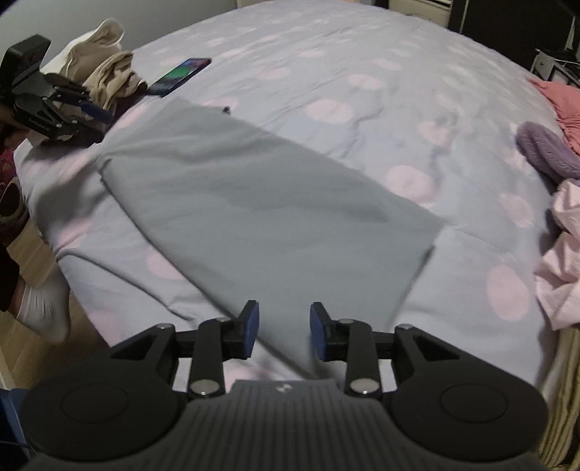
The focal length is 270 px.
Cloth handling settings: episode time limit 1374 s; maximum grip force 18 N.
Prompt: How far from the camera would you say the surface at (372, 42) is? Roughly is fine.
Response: 59 cm

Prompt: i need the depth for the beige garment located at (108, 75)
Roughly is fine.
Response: 37 cm

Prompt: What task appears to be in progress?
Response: A grey piece of fabric appears to be being folded or spread out.

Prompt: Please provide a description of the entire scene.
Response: A grey piece of fabric lies partly folded on a white surface patterned with pale pink dots, with a dark phone-like device near its far left corner. Black gripper jaws extend from the bottom of the view, and another black mechanical gripper is visible at the upper left. Further cloth items in beige, pink and mauve rest along the edges, and part of a person's foot in a light sock appears at the left.

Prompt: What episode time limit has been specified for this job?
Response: The specified episode time limit is 1374 s.

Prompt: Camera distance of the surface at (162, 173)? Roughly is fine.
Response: 32 cm

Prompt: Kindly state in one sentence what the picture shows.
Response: The picture shows black grippers around a grey cloth laid on a white, pink-dotted surface, with other fabric items nearby.

